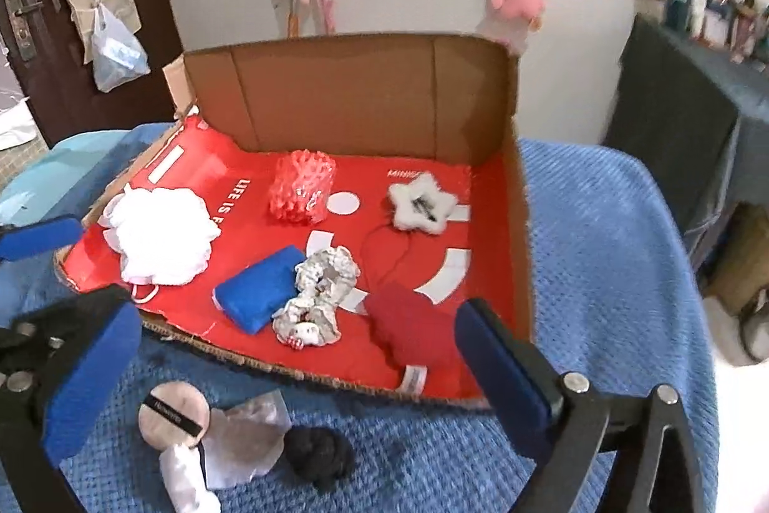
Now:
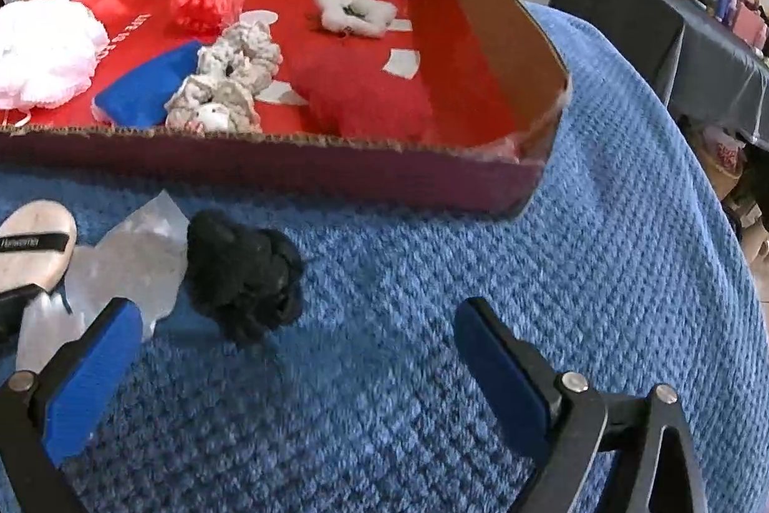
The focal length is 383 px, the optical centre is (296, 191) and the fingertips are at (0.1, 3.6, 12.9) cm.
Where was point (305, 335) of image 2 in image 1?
[354, 483]
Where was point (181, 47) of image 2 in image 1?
[280, 251]
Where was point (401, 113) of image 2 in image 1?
[434, 350]
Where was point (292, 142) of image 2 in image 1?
[357, 392]
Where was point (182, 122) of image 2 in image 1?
[285, 334]
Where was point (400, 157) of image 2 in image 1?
[420, 402]
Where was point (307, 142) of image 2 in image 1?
[364, 391]
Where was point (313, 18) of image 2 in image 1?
[388, 209]
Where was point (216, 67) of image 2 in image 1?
[310, 286]
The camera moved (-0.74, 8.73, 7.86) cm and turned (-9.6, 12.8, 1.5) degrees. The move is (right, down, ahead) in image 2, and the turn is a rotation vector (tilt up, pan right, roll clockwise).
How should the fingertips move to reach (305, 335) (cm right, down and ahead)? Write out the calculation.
Match in image 1: (354, 483)
Lens distortion: too large to triangulate
Estimated depth ~ 12.0 cm
Right of the camera ~ 0.3 cm
Down from the camera ~ 4.7 cm
From the fingertips = (right, down, depth) - fingertips = (0.3, 4.7, 12.0) - (0.1, 3.6, 12.9) = (0.2, 1.1, -0.9) cm
Would closing now pinch that exact spot? yes
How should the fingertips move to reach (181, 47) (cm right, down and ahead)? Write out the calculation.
Match in image 1: (280, 251)
Lens distortion: too large to triangulate
Estimated depth ~ 21.4 cm
Right of the camera ~ -7.0 cm
Down from the camera ~ -8.8 cm
From the fingertips = (right, down, depth) - fingertips = (-7.0, -8.8, 21.4) - (0.1, 3.6, 12.9) = (-7.1, -12.4, 8.5) cm
Would closing now pinch that exact spot? no
